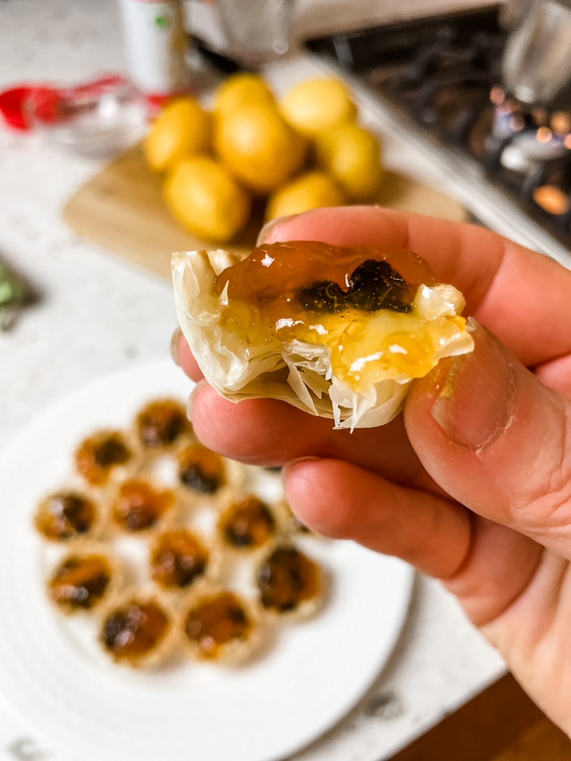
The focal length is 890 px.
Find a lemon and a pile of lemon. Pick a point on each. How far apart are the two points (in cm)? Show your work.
Lemon: at (259, 147), depth ≈ 62.8 cm
Pile of lemon: at (260, 154), depth ≈ 62.9 cm
Gap in the image plane ≈ 0.5 cm
Depth gap = 62.9 - 62.8 = 0.1 cm
Distance = √(gap in the image plane² + depth gap²) = √(0.5² + 0.1²) = 0.5 cm
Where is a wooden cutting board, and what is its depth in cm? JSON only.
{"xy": [157, 235], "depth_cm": 65.8}
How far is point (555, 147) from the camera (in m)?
0.70
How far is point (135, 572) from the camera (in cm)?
55.5
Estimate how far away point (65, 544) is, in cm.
55.2
